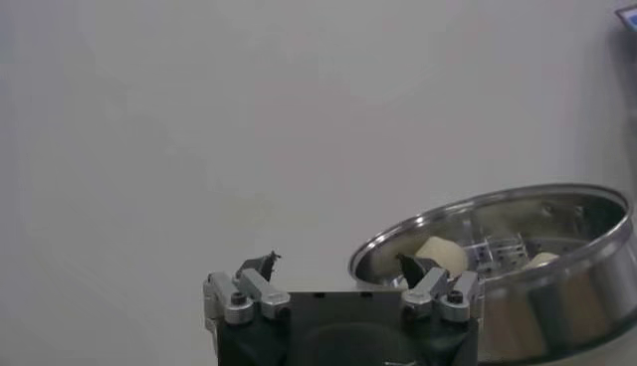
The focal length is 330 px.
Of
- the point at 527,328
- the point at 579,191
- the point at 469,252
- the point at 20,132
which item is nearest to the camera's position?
the point at 527,328

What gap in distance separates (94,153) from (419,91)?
0.633 m

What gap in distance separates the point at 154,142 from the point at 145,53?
0.163 meters

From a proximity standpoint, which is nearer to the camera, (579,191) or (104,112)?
(579,191)

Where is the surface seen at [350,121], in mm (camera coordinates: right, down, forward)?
(61, -125, 657)

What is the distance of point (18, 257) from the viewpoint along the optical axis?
560mm

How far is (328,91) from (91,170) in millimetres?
461

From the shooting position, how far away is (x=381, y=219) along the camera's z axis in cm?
68.0

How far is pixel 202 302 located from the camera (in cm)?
62.4

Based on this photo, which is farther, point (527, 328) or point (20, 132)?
point (20, 132)

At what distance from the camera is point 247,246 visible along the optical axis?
634mm

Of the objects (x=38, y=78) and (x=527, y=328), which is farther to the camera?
(x=38, y=78)

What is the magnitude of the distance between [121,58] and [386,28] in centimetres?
50.3

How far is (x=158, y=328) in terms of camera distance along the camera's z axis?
2.000ft

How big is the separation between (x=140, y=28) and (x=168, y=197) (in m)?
0.311

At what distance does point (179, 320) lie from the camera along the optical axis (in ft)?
2.025

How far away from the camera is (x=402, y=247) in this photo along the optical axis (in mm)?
488

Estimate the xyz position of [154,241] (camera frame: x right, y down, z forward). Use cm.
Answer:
(-30.6, 10.5, 60.3)

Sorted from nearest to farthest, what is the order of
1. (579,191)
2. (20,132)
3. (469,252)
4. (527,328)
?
(527,328) → (579,191) → (469,252) → (20,132)

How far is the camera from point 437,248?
17.36 inches

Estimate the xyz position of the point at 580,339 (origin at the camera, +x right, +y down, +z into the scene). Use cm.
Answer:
(21.7, 12.9, 27.0)

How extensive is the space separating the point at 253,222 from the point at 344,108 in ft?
0.941

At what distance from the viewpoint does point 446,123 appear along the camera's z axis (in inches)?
27.23
